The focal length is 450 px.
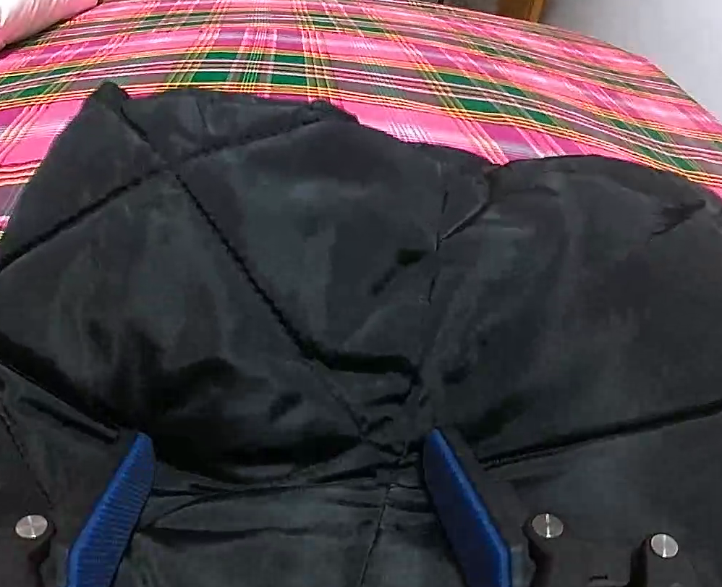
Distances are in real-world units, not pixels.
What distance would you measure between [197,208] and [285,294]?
33 mm

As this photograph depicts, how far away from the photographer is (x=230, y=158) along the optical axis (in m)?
0.12

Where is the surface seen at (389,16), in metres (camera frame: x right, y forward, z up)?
(0.072, 0.691, 0.498)

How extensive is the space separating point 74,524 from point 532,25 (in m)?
1.21

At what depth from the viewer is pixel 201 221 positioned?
10.9 cm

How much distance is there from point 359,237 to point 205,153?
50 mm

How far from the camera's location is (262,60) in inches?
16.91

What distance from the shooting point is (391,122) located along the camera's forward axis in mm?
352

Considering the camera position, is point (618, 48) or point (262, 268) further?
point (618, 48)

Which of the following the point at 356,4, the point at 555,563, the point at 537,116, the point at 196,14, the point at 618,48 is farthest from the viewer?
the point at 618,48

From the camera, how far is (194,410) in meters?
0.10

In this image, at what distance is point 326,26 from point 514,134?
36.0 centimetres

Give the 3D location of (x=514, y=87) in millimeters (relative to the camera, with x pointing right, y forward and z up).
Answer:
(207, 510, 265)

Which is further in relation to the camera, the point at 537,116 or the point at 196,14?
the point at 196,14

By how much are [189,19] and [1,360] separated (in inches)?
26.20

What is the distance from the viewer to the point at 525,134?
0.40 metres

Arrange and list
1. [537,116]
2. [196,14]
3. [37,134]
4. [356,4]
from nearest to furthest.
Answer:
[37,134] → [537,116] → [196,14] → [356,4]

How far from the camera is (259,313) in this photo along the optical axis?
0.11 metres

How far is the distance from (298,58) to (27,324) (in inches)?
17.68

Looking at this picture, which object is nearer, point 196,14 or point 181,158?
point 181,158

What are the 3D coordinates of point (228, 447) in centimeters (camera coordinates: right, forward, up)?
(-3.2, 10.1, -3.8)

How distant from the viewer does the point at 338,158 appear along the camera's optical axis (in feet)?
0.41

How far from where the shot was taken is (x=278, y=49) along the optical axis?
1.536 feet
